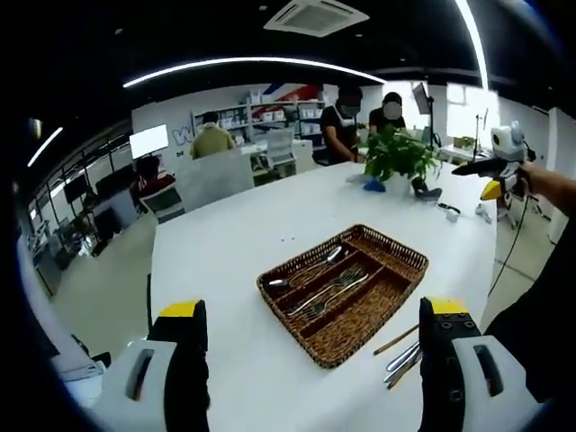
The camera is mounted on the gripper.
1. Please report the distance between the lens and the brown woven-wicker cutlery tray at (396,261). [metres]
0.468 metres
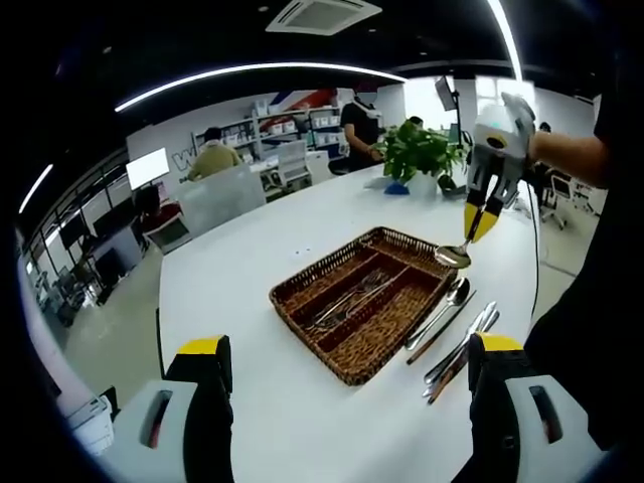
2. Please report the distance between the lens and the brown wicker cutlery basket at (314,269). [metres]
0.479 metres
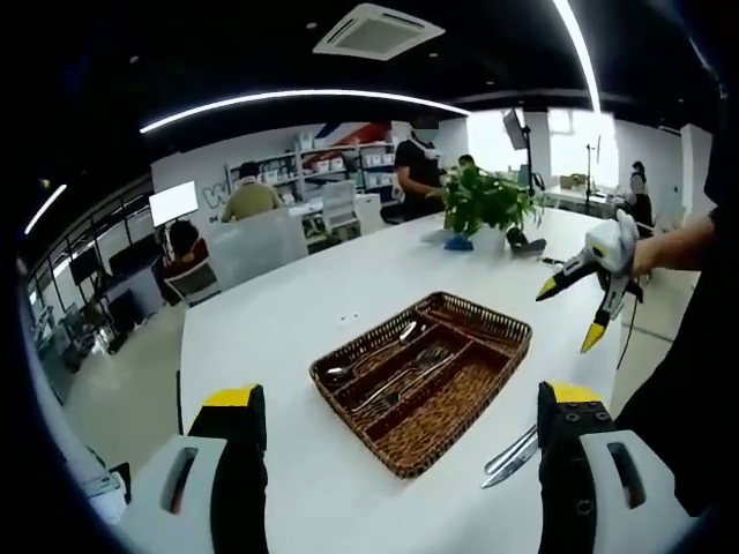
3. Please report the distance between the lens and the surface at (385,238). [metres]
1.199 metres
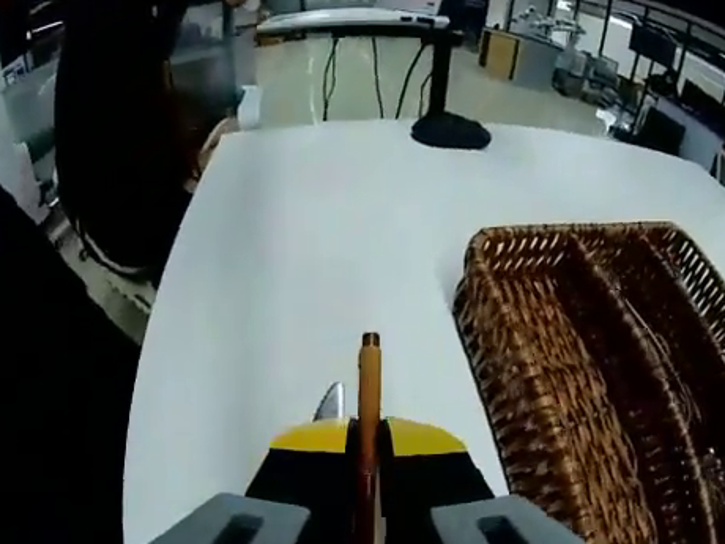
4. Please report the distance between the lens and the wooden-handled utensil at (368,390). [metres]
0.113 metres
